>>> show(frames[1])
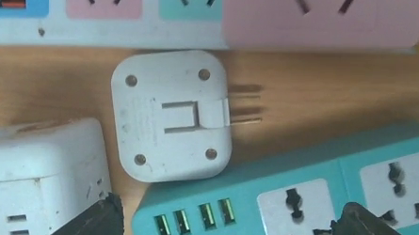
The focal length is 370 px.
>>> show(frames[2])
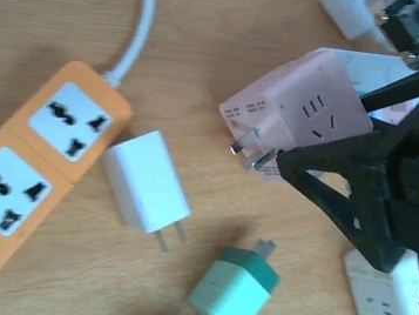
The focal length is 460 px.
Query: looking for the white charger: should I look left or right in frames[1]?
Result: Left.
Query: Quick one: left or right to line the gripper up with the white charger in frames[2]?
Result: Left.
